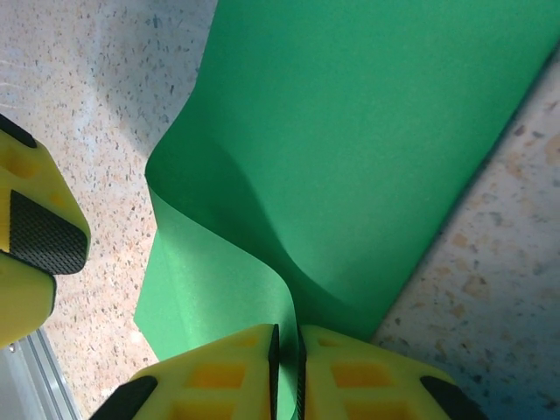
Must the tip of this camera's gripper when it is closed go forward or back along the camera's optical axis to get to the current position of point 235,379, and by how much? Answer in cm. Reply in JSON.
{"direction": "back", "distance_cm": 2.5}

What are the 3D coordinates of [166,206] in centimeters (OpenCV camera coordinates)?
(-4.2, -0.3, 12.5)

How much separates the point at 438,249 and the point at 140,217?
5.08 inches

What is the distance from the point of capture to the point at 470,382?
0.07 meters

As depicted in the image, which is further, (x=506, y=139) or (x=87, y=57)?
(x=87, y=57)

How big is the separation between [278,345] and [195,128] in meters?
0.08

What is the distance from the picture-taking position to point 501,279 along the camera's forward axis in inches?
2.60

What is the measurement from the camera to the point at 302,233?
3.64 inches

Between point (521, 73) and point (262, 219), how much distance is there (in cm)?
6.9

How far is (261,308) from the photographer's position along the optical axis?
0.10m

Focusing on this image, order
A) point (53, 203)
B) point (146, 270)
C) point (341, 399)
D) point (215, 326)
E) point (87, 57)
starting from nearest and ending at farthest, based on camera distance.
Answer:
1. point (341, 399)
2. point (53, 203)
3. point (215, 326)
4. point (146, 270)
5. point (87, 57)

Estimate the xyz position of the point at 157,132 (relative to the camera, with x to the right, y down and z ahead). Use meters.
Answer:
(-0.051, -0.033, 0.141)

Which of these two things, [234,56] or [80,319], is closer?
[234,56]

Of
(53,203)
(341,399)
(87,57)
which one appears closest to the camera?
(341,399)

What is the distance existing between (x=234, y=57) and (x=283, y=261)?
6.4 cm

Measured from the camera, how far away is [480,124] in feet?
0.21

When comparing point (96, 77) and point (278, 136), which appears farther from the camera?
point (96, 77)

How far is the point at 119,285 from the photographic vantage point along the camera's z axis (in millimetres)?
177

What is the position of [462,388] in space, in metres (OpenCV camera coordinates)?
(0.039, 0.037, 0.072)

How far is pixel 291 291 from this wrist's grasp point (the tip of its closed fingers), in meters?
0.01

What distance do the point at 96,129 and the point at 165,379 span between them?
15.9cm

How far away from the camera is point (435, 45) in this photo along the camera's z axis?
6.8cm

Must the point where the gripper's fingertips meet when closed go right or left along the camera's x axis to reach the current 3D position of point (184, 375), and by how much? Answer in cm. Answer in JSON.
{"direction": "left", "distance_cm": 2.0}

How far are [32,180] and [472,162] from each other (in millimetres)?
109

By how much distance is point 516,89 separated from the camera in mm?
61

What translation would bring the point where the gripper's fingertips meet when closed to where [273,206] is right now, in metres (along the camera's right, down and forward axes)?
(-0.004, -0.036, 0.005)

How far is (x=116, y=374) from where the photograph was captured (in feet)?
0.62
